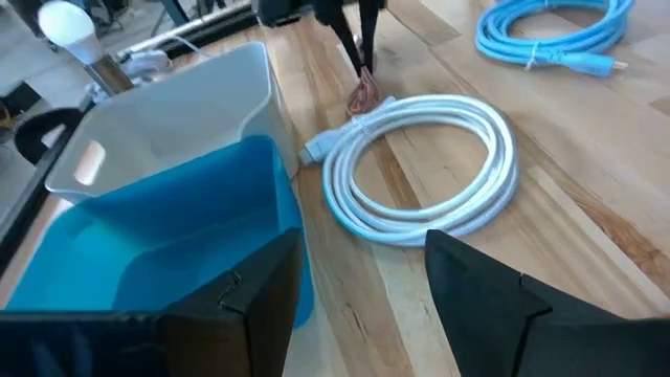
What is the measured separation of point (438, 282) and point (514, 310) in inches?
1.35

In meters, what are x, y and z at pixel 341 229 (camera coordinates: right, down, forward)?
(0.003, 0.029, 0.256)

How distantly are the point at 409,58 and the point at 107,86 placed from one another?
0.447m

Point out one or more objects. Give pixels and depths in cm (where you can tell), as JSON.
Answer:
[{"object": "pink cable", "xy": [362, 96]}, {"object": "white coil", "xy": [420, 167], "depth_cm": 27.5}]

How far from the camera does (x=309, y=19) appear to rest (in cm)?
56.4

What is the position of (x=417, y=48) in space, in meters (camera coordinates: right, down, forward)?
(0.093, -0.168, 0.396)

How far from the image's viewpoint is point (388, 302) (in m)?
0.209

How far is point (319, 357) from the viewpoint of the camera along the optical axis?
20.0cm

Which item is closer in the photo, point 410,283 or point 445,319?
point 445,319

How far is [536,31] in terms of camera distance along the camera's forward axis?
34.8cm

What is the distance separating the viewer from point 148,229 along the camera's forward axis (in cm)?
28.7

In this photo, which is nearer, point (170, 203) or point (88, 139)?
point (170, 203)

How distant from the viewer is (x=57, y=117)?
511 millimetres

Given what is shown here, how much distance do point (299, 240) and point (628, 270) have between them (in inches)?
7.44

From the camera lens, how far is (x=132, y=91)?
0.344m

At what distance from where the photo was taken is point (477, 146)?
271 mm

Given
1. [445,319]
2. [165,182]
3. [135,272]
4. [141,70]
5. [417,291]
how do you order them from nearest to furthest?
[445,319] < [417,291] < [165,182] < [135,272] < [141,70]

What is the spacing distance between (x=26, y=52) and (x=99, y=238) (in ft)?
19.002
